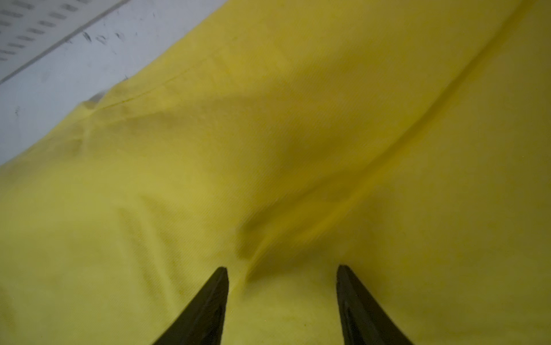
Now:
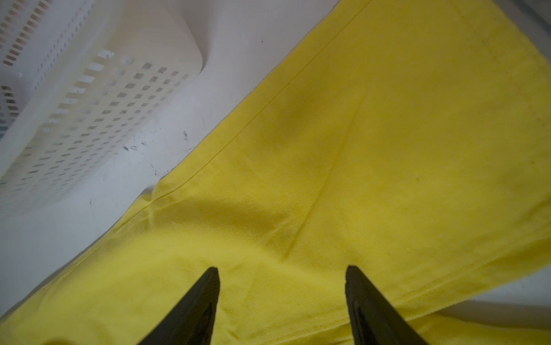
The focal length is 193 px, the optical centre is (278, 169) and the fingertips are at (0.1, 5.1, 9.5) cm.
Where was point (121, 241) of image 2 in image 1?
[32, 168]
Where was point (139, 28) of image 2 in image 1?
out of view
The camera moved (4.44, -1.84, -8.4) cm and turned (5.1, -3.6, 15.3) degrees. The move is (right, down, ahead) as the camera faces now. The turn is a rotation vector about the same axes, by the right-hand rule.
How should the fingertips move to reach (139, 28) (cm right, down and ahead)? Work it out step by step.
Match in image 1: out of view, so can't triangulate
Depth ≈ 11.0 cm
Right of the camera ≈ -8.0 cm
Down from the camera ≈ -7.5 cm
From the fingertips = (right, down, depth) − fingertips = (-8.0, -7.5, 11.0) − (0.1, 5.1, 9.5) = (-8.1, -12.6, 1.5) cm
If I closed now, would that point be between the fingertips? no
